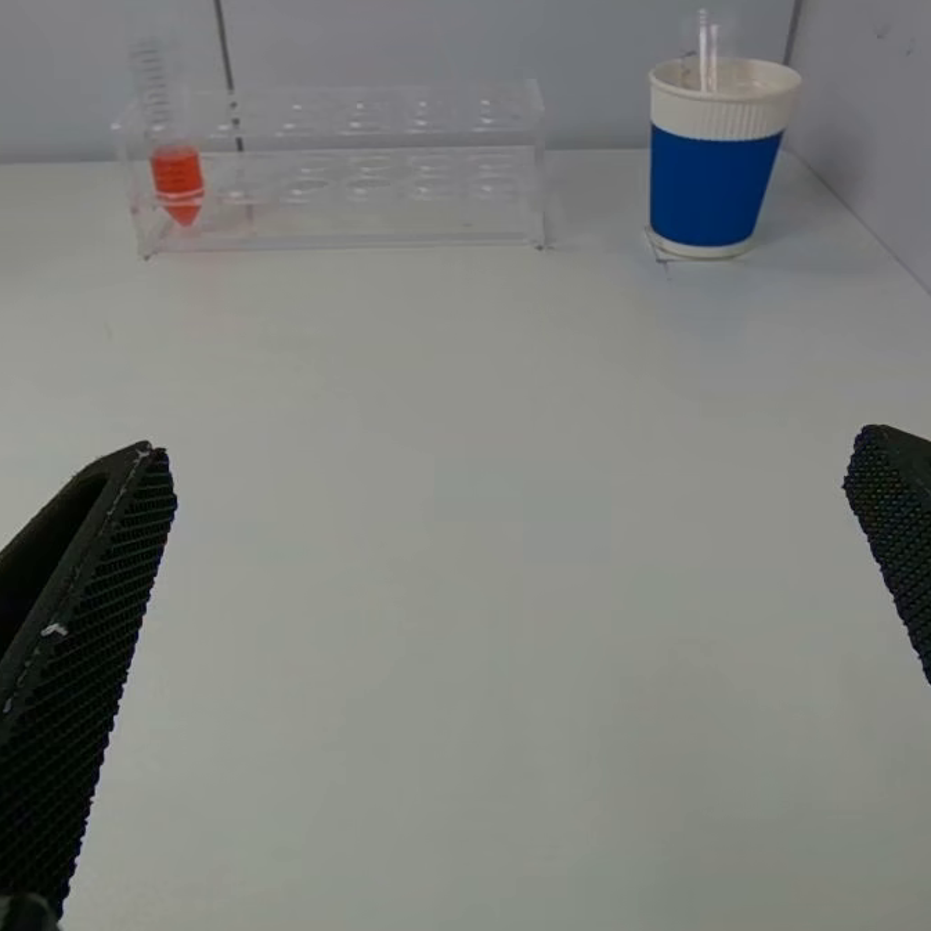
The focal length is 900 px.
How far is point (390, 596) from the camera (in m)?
0.30
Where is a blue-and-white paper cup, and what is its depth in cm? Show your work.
Pixel: (714, 130)
Endpoints: (724, 60), (724, 256)
Size in pixels = 256 - 60 = 196 px
Physical size ≈ 10.7 cm
Distance from the camera = focal length · physical size / size in pixels = 900 · 10.7 / 196 = 49.1 cm
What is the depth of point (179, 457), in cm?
36.9
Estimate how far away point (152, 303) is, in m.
0.48
